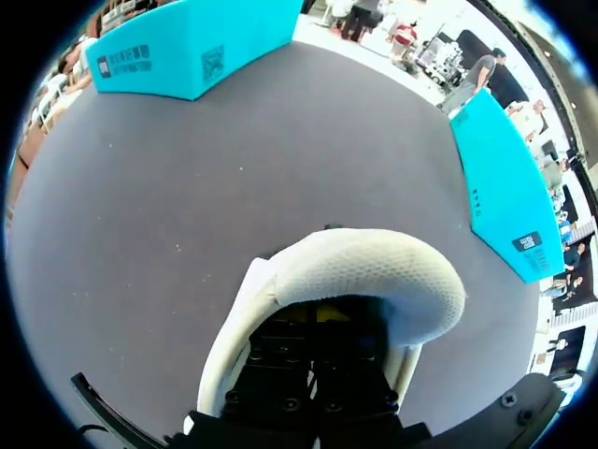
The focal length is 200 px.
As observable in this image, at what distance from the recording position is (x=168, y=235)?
0.126 meters

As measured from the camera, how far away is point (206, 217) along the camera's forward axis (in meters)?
0.138

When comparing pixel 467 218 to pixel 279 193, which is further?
pixel 467 218

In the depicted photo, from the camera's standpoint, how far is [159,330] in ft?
0.331

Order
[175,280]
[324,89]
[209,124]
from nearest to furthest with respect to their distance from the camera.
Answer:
[175,280]
[209,124]
[324,89]

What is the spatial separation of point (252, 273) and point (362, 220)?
10.3 centimetres

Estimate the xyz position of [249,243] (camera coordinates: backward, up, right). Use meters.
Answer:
(-0.141, -0.010, -0.047)

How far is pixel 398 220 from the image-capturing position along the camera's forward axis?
0.600 feet

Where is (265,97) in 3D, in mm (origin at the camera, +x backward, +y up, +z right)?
(-197, 162, -56)

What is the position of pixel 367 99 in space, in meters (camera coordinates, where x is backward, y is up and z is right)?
(-0.249, 0.203, 0.087)

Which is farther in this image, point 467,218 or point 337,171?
point 467,218

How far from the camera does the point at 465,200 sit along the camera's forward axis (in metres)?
0.236

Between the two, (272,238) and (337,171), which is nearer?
(272,238)

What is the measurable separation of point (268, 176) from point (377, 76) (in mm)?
361

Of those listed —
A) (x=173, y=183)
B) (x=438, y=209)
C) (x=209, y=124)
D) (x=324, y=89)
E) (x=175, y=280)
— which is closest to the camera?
(x=175, y=280)

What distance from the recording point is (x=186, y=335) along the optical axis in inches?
4.22

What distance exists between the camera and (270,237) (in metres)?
0.147

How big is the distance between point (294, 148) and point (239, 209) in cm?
8.1

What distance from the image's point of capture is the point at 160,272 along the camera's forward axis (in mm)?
115

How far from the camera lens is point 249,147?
16.8 centimetres

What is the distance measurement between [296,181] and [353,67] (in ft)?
1.074

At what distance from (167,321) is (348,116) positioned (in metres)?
0.286

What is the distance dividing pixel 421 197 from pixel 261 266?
19.0cm
